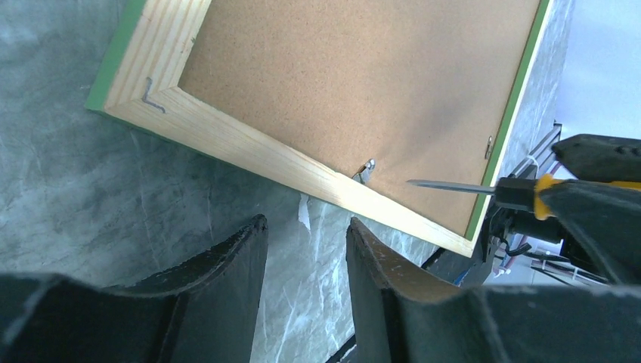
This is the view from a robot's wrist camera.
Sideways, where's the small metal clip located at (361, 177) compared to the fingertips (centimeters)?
right: 2.9
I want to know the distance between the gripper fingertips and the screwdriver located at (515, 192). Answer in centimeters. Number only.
9.0
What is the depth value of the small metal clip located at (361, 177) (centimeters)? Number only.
17.8
